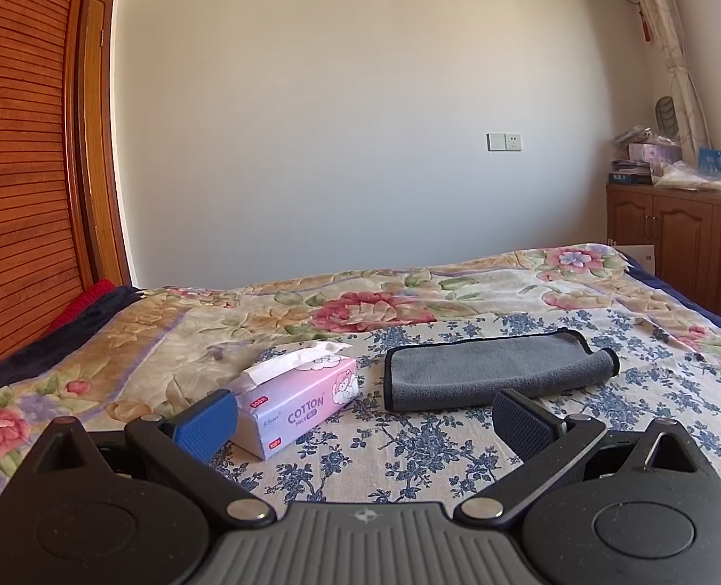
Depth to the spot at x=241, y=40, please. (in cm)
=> Approx. 147.3 centimeters.
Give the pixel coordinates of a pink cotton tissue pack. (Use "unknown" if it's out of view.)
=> x=300, y=406
